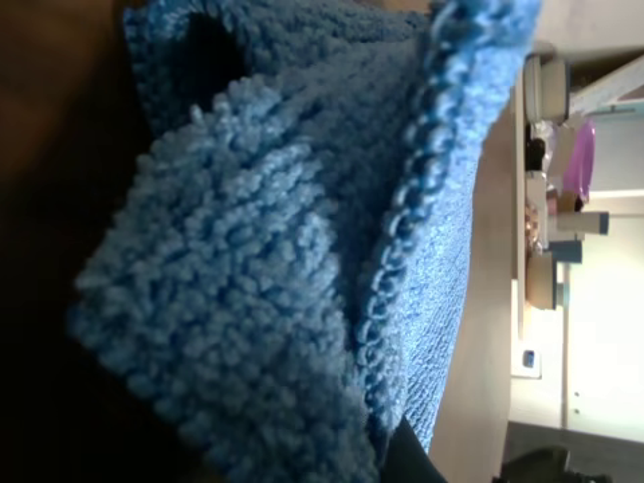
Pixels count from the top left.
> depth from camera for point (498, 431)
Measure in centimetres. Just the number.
66.4
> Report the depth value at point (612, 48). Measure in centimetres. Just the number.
115.2
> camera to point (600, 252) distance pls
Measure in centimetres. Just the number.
323.2
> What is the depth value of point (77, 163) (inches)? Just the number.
2.5
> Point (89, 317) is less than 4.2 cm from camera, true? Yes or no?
no
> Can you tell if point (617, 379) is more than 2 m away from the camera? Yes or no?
yes
